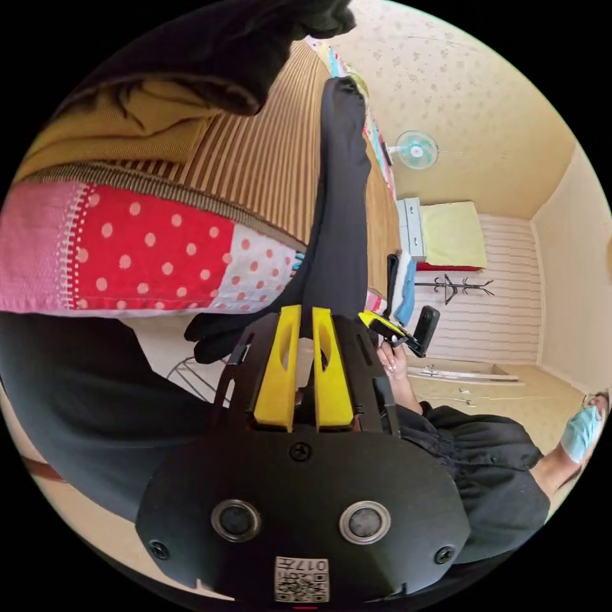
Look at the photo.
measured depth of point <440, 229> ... 97.7in.
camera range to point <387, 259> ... 44.3in.
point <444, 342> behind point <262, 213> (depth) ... 107.6in.
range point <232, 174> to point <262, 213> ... 2.5in.
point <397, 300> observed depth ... 44.0in.
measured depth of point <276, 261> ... 9.9in.
